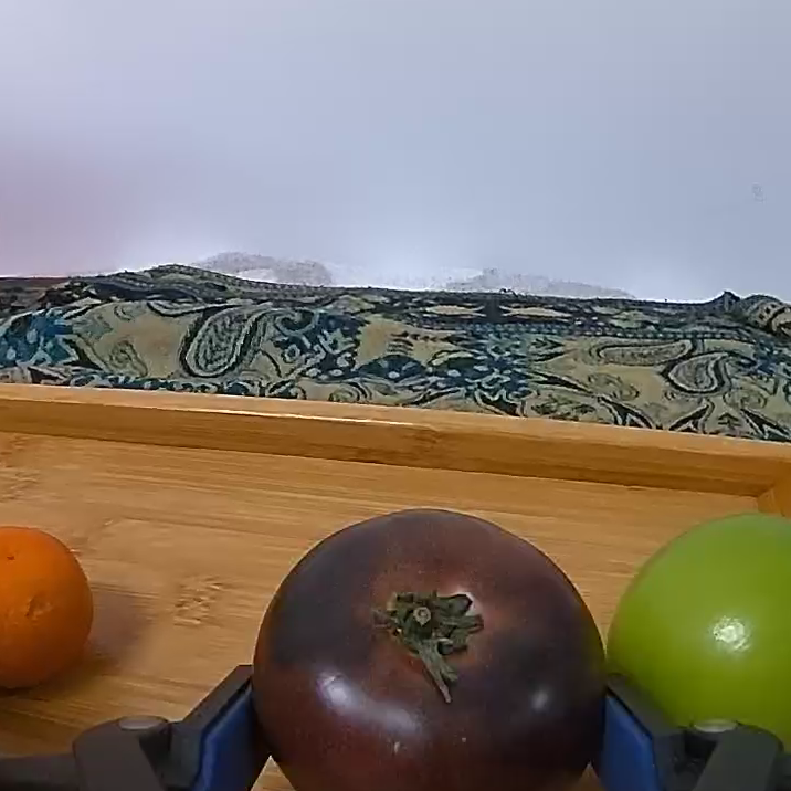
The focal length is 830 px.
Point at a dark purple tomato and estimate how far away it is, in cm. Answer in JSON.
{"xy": [430, 664], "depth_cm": 11.6}
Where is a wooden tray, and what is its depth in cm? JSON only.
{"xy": [185, 504], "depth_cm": 25.8}
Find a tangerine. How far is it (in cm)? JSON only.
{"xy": [12, 594], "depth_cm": 17.6}
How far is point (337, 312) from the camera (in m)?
0.405
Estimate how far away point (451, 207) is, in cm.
52.7
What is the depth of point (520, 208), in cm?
52.1
